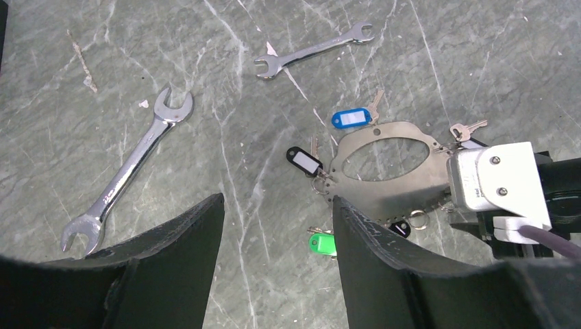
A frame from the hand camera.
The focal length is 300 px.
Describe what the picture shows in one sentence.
Two metal wrenches, several keys with coloured tags and a flat metal piece with an oval opening lie on a surface, with black gripper fingers at the bottom edge and a white and black device at the right.

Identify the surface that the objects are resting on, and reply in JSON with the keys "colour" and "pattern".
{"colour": "grey", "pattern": "marble-like with pale veins"}

is the black tag at pixel 303,162 nearer to camera compared to point 205,301
Answer yes or no.
no

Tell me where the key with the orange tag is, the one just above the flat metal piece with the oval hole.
The tag just above the flat metal piece is blue, not orange, and it is right of the centre of the picture.

Taking depth into account, what's the distance between point 373,312 and the green tag at pixel 320,244? Tell me briefly.
About 10.3 inches, straight-line.

Along the viewing direction, how far away is the blue tag at pixel 351,118? Tell me briefly.
14.5 inches, roughly.

